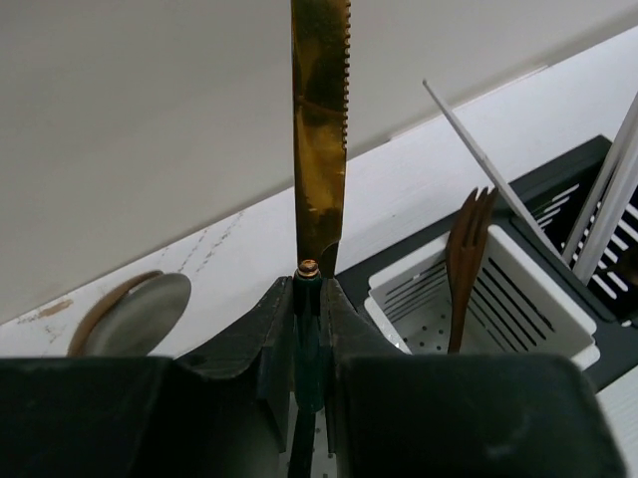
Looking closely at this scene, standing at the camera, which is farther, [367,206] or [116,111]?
[367,206]

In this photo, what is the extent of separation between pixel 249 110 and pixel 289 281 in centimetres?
21.0

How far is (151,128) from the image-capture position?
0.275 metres

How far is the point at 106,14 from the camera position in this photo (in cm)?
20.9

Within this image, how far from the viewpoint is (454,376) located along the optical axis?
0.033m

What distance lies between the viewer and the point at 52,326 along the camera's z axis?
0.341 m

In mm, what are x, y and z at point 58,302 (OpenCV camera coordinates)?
(-240, 53, 352)

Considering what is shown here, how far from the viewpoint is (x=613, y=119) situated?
1.345ft

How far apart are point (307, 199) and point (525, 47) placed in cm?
43.3

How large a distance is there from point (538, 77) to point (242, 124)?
0.360 m

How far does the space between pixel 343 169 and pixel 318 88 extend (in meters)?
0.025

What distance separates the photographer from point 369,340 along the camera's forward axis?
87mm

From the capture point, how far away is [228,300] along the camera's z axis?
34.1cm

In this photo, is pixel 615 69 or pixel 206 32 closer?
pixel 206 32

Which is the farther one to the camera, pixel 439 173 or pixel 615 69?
pixel 615 69

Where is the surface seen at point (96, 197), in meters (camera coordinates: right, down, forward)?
(-0.173, -0.036, 0.297)

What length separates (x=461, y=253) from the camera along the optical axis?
8.00 inches

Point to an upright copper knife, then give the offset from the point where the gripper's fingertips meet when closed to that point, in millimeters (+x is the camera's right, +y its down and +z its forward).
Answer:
(321, 128), offset (6, -49, -38)
